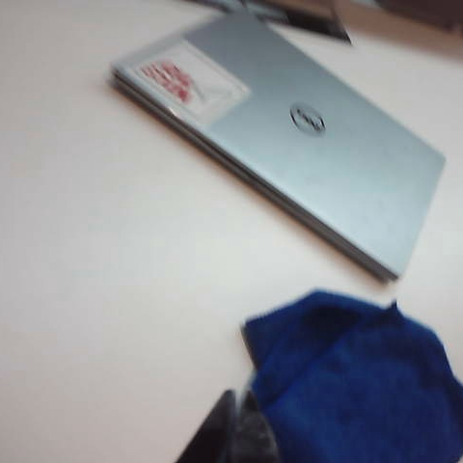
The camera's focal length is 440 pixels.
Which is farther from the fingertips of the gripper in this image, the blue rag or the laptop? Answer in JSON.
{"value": "laptop"}
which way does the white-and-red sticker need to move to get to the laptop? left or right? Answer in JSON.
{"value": "right"}
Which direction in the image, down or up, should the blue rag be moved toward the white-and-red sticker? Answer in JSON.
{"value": "up"}
